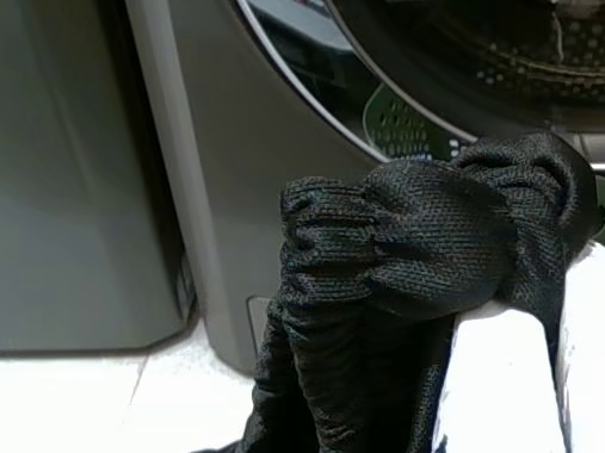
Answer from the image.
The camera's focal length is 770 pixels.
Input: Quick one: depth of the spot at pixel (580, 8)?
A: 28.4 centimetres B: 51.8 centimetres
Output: B: 51.8 centimetres
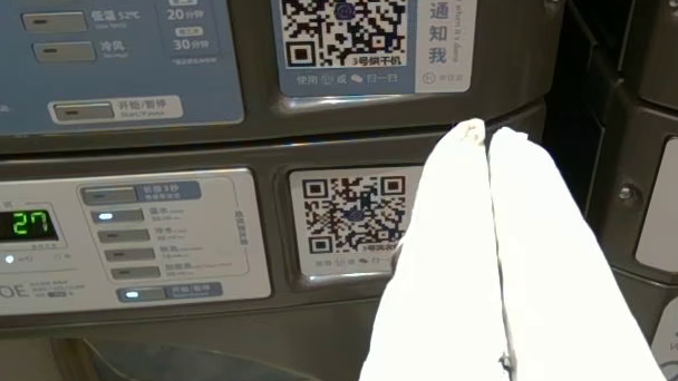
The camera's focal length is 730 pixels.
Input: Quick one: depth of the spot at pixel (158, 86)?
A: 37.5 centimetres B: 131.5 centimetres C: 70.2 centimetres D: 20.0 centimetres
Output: A: 37.5 centimetres
